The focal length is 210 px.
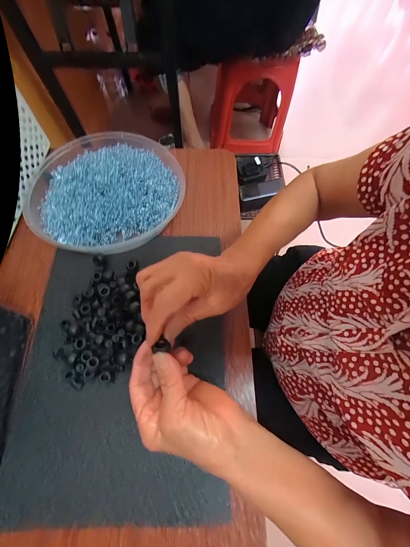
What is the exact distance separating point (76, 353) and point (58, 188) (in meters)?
0.242

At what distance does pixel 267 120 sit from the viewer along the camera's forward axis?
1.148 meters

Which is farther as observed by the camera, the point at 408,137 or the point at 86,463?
the point at 86,463

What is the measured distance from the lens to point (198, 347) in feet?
0.952

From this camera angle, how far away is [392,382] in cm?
18.6

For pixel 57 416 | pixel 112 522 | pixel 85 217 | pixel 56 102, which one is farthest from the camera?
pixel 56 102

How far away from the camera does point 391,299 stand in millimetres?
199

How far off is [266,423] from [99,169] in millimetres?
551

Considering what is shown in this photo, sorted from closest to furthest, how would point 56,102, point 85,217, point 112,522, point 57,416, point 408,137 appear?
point 408,137 → point 112,522 → point 57,416 → point 85,217 → point 56,102

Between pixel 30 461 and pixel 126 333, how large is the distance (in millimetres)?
169

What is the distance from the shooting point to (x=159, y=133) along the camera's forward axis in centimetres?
160.1

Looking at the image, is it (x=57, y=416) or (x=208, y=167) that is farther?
(x=208, y=167)

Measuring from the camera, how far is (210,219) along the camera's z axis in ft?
1.172

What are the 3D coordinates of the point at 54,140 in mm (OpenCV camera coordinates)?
(-567, -501, 794)

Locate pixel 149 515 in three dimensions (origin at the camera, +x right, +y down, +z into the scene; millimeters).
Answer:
(-58, 252, 220)

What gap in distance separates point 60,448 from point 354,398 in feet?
1.075

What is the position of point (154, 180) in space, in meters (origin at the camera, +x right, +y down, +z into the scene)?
(-0.079, -0.146, 0.331)

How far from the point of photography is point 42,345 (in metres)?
0.275

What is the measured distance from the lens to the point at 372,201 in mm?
229

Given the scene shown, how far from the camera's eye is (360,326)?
226 mm

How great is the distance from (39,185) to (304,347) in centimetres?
48.1

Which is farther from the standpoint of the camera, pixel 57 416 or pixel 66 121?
pixel 66 121

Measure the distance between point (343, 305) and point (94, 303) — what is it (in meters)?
0.309
